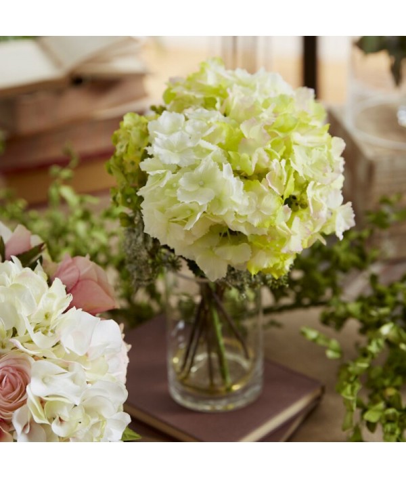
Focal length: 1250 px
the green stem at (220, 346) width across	0.006 meters
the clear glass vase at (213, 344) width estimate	0.080 meters
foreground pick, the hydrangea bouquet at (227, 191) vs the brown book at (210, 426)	the hydrangea bouquet
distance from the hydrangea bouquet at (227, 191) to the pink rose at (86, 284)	0.127 meters
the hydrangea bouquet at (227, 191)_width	0.180 meters
